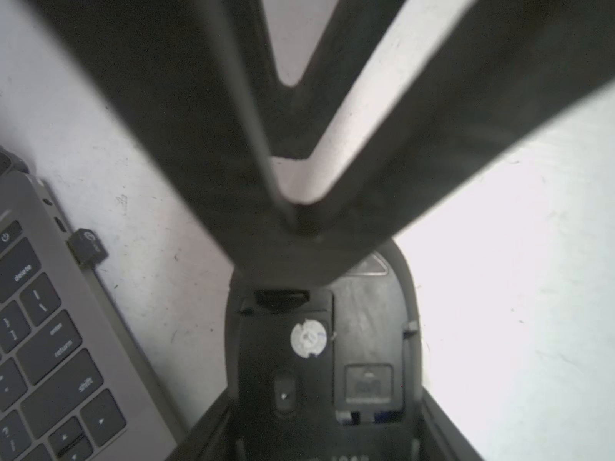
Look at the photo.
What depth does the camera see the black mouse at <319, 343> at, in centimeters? 8.2cm.
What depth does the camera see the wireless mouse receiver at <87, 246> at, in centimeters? 11.4cm.
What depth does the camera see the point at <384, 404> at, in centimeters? 8.1cm.
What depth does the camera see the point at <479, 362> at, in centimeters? 9.7cm.
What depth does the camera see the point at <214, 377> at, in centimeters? 10.7cm.
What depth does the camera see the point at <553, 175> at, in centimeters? 10.0cm.
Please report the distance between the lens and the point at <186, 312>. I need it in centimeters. 11.1cm.
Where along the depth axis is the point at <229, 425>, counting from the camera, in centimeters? 7.4cm.
